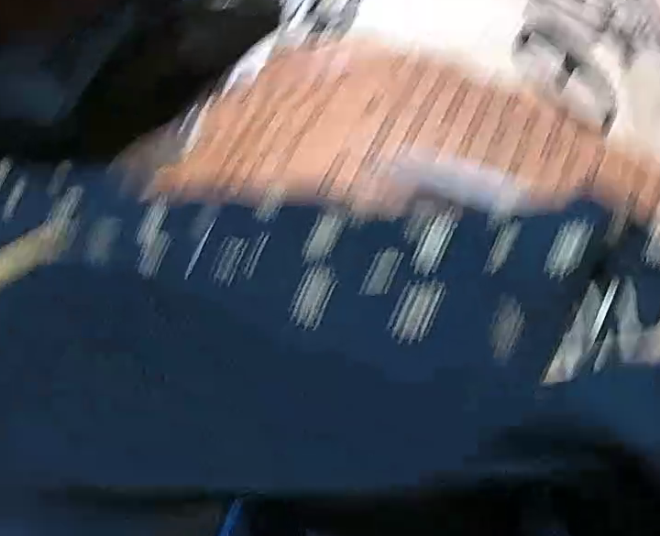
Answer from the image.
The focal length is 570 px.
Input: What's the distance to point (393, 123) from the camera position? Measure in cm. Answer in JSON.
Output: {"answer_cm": 23.0}
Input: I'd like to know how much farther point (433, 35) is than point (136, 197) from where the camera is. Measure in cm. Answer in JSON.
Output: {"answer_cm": 5.3}
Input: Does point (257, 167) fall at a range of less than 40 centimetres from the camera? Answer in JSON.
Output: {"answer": true}
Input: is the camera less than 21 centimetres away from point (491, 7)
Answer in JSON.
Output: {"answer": false}
